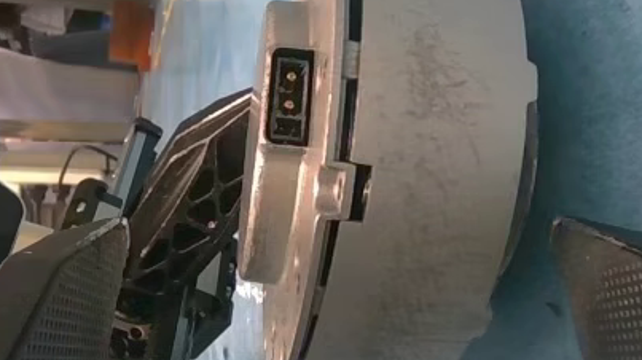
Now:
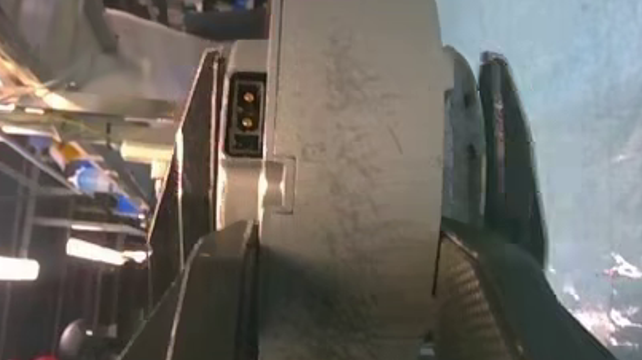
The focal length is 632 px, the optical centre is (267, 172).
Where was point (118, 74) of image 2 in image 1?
out of view
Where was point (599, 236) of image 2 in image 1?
hidden
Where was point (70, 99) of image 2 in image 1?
out of view
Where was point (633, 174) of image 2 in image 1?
hidden
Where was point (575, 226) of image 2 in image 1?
hidden
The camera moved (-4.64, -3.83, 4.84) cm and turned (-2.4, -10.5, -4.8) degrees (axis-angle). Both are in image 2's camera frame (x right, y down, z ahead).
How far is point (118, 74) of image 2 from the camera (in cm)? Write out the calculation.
Same point in image 1: out of view, so can't triangulate
Depth ≈ 98.8 cm
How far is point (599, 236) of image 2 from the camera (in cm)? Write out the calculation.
Same point in image 1: hidden, so can't triangulate
Depth ≈ 20.6 cm
